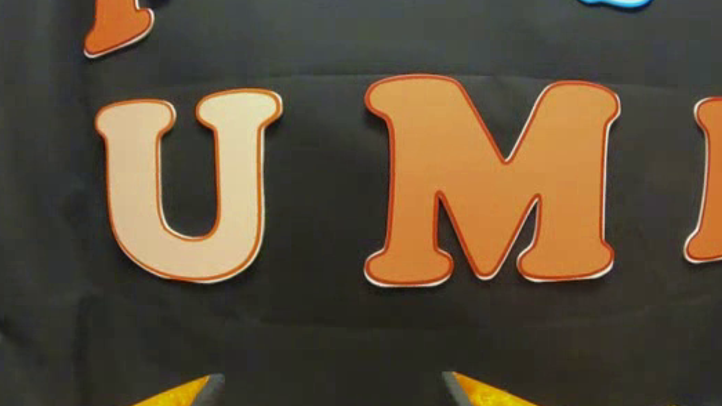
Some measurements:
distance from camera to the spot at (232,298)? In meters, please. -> 0.624 m
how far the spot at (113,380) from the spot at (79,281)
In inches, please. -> 8.8 in
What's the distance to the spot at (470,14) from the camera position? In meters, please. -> 0.537 m
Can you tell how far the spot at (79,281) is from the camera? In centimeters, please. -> 66.1 cm
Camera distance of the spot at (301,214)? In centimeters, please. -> 59.1 cm
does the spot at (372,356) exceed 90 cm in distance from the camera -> Nope
